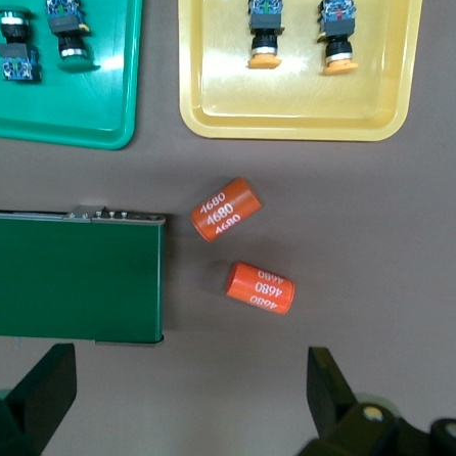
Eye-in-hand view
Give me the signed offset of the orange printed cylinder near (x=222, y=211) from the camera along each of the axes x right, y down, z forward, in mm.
(1, -1, 482)
